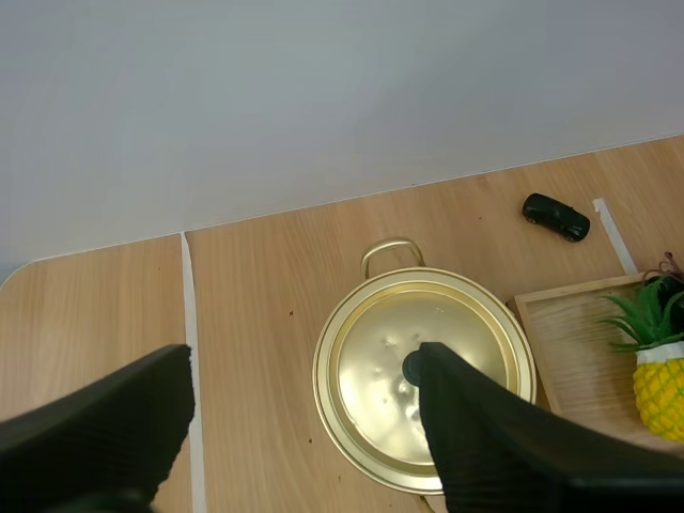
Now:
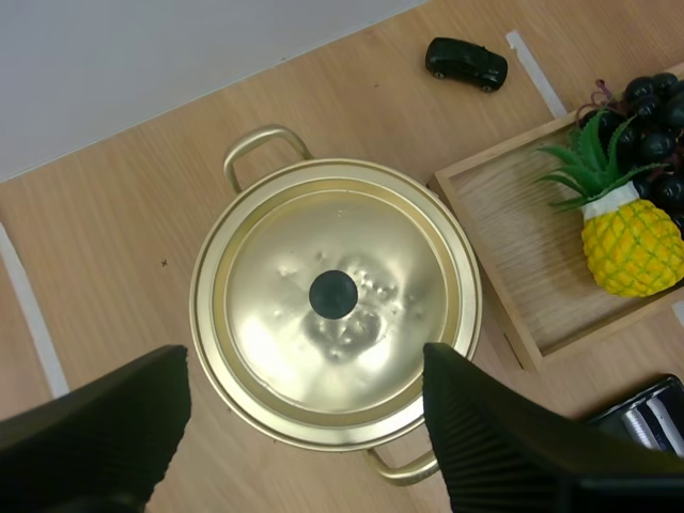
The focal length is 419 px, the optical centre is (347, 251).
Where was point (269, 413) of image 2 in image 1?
[353, 444]
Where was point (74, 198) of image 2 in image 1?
[241, 251]
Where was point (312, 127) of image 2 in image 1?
[424, 239]
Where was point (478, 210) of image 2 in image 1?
[545, 333]
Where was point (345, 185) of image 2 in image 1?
[445, 290]
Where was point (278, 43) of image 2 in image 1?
[413, 175]
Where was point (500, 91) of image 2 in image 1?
[581, 243]
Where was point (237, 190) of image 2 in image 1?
[366, 276]
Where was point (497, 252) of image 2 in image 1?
[556, 372]
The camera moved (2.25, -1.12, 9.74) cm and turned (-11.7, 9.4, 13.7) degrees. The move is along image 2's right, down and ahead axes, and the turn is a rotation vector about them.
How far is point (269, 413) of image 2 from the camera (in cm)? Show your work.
In image 1: (353, 444)
Lens distortion: small
Corrected for the turn = (353, 444) rotated by (11.7, -9.4, -13.7) degrees = (319, 351)
Disparity in y = 351 - 413 = -62 px
Pixels from centre = 351 - 251 = 100 px
Depth = (focal length * move down - pixels from centre * move ahead) / disparity = (419 * (-1.12) - 100 * 9.74) / (-62) = (-469.28 - 974) / (-62) = -1443.28 / (-62) = 23.3 cm
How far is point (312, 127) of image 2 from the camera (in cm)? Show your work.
In image 1: (424, 239)
Lens distortion: small
Corrected for the turn = (424, 239) rotated by (11.7, -9.4, -13.7) degrees = (341, 143)
Disparity in x = 341 - 312 = 29 px
Pixels from centre = 341 - 347 = -6 px
Depth = (focal length * move right - pixels from centre * move ahead) / disparity = (419 * 2.25 - (-6) * 9.74) / 29 = (942.75 - (-58.44)) / 29 = 1001.19 / 29 = 34.5 cm
